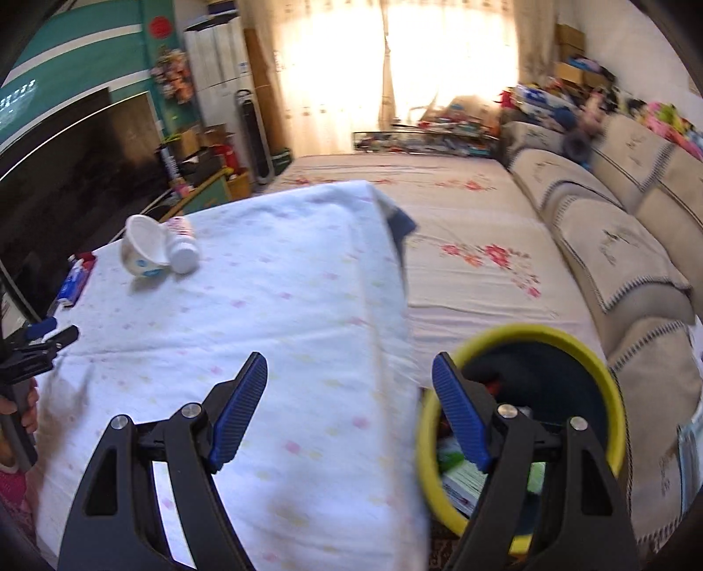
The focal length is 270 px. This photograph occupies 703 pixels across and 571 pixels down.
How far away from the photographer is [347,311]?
232 millimetres

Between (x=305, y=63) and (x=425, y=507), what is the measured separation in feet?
9.510

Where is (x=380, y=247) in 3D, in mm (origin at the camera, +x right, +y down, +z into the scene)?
(39, -50, 325)

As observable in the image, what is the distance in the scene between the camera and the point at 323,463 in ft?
0.477

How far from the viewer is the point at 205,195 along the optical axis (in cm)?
167.6

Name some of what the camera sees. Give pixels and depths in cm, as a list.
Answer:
- green-labelled bottle (450, 457): 25.9 cm
- yellow-rimmed bin (549, 337): 22.9 cm

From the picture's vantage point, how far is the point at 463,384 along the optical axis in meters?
0.088

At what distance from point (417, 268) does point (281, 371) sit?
884 mm

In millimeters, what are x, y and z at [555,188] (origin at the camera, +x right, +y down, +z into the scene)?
(1029, -497, 988)

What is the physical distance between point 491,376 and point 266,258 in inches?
11.57

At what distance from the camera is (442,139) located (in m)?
1.940

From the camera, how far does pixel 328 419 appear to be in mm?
167

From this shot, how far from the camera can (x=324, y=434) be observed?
15.9 cm

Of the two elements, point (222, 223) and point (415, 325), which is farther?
point (415, 325)

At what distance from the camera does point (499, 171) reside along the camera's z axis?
5.466 feet

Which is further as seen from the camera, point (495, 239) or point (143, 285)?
point (495, 239)

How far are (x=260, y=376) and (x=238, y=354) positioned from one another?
116mm
